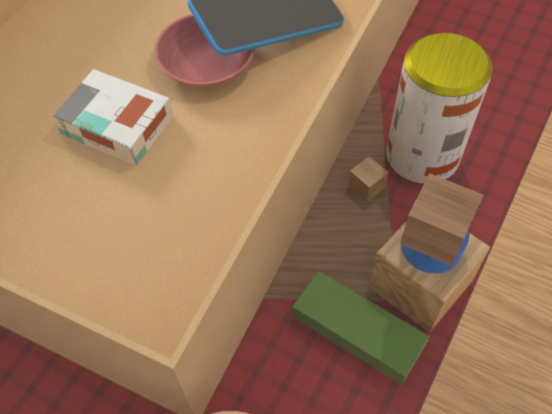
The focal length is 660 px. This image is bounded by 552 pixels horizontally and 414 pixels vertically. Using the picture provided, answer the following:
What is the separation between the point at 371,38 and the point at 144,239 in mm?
258

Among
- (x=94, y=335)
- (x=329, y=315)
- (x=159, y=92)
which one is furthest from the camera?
(x=159, y=92)

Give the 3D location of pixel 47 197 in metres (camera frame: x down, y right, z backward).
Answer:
(-0.009, -0.205, -0.587)

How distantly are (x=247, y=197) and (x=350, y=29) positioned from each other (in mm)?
234

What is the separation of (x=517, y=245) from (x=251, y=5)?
3.282ft

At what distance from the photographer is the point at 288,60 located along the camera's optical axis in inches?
26.48

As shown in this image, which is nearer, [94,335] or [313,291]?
[94,335]

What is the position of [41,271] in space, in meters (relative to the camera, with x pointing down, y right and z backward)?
(0.054, -0.196, -0.547)

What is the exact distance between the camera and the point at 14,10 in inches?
28.21

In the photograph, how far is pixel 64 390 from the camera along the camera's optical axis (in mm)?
495

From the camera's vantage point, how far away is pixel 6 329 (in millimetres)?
522

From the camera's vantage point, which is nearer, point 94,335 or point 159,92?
point 94,335

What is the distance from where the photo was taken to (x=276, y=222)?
18.97 inches

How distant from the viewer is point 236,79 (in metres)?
0.660

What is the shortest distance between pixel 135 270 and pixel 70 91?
0.722 feet

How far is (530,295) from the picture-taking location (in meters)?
1.383

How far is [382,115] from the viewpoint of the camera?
2.083 feet
